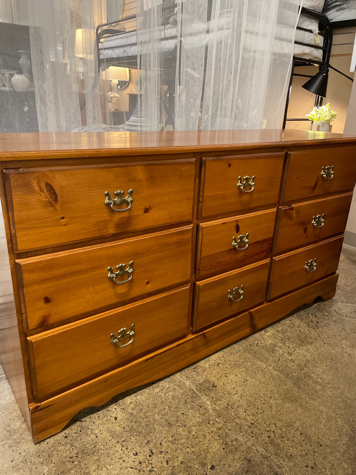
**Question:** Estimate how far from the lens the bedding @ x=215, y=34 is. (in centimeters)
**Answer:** 357.8 cm

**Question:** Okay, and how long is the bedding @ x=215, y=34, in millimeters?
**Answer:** 1538 mm

